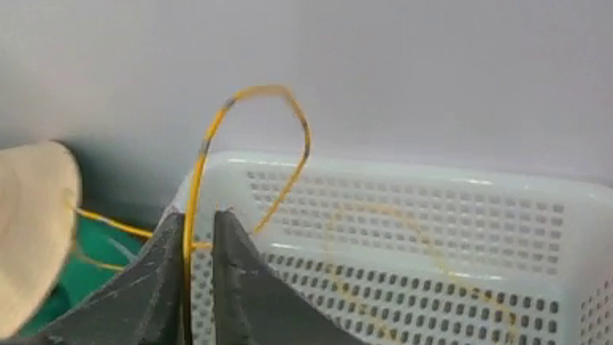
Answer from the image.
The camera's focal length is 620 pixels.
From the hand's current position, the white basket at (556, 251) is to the right.
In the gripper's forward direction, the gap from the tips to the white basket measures 15.3 centimetres.
